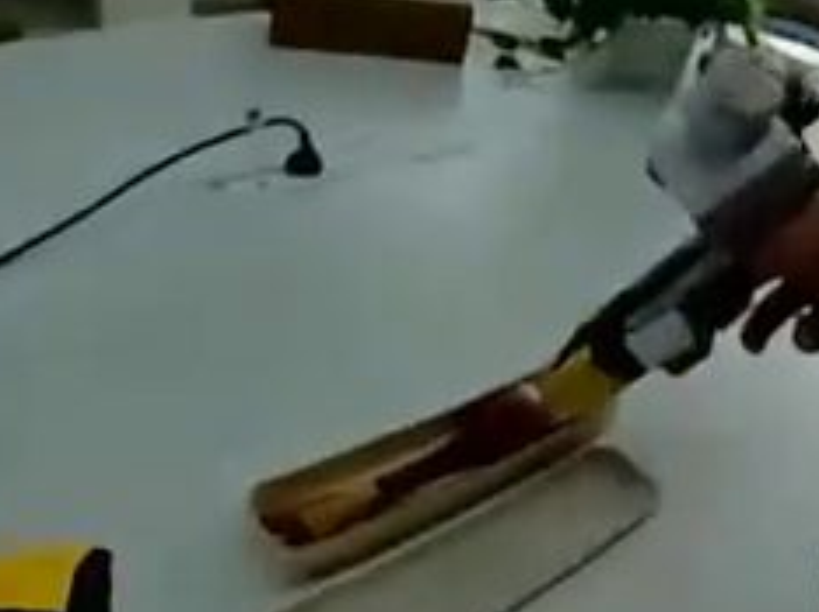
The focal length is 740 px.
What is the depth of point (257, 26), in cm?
113.6
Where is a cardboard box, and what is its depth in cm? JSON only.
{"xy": [407, 15], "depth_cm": 106.1}
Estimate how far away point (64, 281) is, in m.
0.482
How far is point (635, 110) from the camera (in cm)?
104.0
